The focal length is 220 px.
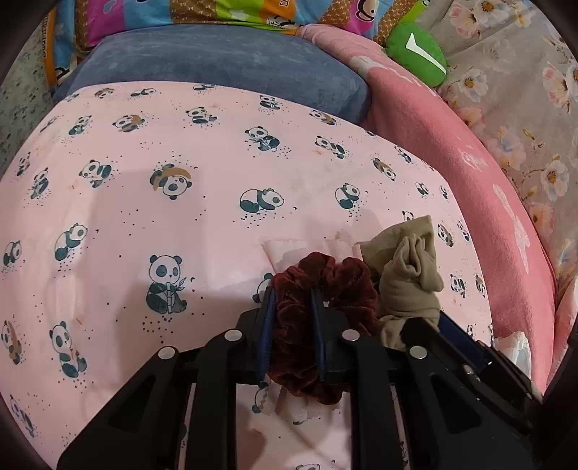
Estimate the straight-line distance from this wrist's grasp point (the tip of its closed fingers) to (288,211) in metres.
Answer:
0.06

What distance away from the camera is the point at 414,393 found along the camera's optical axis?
47 millimetres

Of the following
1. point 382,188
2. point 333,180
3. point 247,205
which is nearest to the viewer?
point 247,205

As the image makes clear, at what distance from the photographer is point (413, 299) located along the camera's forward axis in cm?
11.6

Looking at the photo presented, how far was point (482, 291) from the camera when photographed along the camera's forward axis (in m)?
0.22

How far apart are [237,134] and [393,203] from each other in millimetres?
169

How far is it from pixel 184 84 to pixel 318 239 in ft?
0.80

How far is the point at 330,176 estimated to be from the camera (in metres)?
0.20

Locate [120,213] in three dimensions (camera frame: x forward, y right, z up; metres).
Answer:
(0.115, -0.116, 0.016)

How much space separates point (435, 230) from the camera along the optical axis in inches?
8.97

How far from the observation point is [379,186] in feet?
0.72

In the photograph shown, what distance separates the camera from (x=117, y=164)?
128mm

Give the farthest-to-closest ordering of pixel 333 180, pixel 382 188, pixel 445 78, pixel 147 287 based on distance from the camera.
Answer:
pixel 445 78
pixel 382 188
pixel 333 180
pixel 147 287

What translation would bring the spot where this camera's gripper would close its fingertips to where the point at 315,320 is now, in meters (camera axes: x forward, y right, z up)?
(-0.041, 0.009, 0.000)

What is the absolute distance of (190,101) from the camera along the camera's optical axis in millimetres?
187

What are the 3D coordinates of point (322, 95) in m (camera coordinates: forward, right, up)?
(0.435, 0.065, 0.324)

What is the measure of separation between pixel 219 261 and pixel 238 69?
356mm

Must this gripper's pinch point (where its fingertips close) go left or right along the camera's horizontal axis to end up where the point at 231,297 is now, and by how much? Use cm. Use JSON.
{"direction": "left", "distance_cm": 3.6}

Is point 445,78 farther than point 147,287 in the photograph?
Yes

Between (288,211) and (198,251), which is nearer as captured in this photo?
(198,251)

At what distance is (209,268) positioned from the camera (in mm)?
122

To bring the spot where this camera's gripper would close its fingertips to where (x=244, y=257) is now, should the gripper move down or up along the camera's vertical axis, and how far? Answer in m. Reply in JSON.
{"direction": "up", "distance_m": 0.022}

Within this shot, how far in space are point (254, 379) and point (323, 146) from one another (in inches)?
8.27

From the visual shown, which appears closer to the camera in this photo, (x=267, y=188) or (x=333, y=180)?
(x=267, y=188)

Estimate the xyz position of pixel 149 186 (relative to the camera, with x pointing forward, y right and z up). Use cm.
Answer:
(13.1, -10.3, 3.6)

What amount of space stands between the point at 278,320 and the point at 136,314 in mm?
79

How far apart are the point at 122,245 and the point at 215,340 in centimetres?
9.1
